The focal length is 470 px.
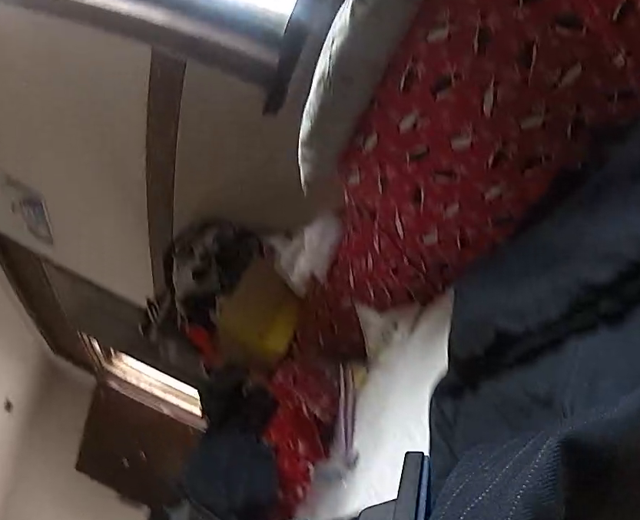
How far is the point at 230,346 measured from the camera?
4.139 feet

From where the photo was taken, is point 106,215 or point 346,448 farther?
point 106,215

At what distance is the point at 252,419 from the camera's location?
1221mm

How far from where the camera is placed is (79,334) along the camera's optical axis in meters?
2.780

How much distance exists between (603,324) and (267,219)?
3.489 ft

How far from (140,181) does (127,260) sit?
1.639ft

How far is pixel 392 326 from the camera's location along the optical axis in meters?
1.002

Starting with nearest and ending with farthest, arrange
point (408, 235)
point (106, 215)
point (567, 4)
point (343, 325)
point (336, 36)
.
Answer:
1. point (567, 4)
2. point (336, 36)
3. point (408, 235)
4. point (343, 325)
5. point (106, 215)

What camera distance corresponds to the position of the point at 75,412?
331.3 cm

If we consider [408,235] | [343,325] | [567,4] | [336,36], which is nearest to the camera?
[567,4]

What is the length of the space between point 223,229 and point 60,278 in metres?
1.430

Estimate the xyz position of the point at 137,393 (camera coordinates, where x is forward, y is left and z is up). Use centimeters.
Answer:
(332.1, 143.0, -93.2)

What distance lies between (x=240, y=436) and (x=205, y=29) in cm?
97.8

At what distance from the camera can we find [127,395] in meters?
3.300

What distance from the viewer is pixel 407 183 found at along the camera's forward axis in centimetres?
70.9

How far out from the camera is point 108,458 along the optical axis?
312.6cm

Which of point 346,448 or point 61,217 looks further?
point 61,217

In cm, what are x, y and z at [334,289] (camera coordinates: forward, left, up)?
(100.1, -3.1, -6.3)

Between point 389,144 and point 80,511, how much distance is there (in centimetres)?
373.1

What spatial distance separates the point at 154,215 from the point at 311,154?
0.943 m

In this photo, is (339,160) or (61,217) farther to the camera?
(61,217)

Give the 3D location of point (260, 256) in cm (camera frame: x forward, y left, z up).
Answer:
(128.8, 16.4, 1.3)

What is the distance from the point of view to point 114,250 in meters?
1.768
